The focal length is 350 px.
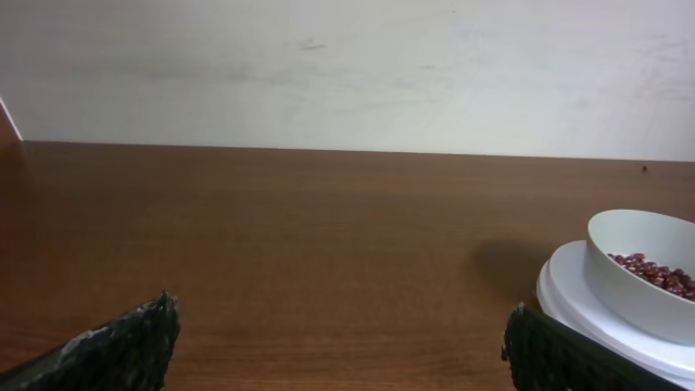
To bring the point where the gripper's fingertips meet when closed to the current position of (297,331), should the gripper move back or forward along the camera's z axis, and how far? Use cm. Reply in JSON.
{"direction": "forward", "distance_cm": 19.9}

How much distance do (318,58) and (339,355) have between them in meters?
0.443

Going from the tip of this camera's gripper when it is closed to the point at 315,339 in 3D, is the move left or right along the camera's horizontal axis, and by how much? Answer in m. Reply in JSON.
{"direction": "left", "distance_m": 0.026}

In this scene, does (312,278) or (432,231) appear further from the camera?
(432,231)

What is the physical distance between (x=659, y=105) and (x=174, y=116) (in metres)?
0.822

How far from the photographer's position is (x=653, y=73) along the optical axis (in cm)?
56.4

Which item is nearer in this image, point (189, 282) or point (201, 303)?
point (201, 303)

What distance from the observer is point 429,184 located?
0.529 meters

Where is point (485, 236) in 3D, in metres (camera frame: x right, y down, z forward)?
(0.164, 0.048, 0.421)

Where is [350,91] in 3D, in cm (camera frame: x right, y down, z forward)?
(0.3, -17.1, 57.9)

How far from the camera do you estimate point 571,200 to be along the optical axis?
1.649 ft

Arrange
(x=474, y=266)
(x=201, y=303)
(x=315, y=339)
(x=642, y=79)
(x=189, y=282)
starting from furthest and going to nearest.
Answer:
1. (x=642, y=79)
2. (x=474, y=266)
3. (x=189, y=282)
4. (x=201, y=303)
5. (x=315, y=339)

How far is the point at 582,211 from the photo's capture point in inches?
18.77

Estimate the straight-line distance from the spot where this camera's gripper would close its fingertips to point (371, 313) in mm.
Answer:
230

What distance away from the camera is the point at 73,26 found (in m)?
0.528

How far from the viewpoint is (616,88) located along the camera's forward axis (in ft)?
1.889

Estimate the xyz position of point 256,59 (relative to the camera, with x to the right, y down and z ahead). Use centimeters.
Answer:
(-14.4, -21.6, 55.3)

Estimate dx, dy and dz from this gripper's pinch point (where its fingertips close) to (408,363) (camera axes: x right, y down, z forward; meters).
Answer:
(0.048, 0.096, 0.177)

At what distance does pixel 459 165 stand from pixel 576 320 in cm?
34.9

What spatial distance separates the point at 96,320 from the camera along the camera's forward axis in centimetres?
29.4

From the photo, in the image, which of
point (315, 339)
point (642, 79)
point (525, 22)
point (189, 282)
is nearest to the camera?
point (315, 339)

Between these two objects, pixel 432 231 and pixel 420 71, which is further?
pixel 420 71

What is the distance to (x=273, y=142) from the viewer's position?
0.620 meters

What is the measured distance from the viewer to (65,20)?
1.720 ft

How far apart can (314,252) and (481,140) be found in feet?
1.290

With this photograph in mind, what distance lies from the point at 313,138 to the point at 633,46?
529 mm

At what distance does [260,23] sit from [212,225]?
12.47 inches
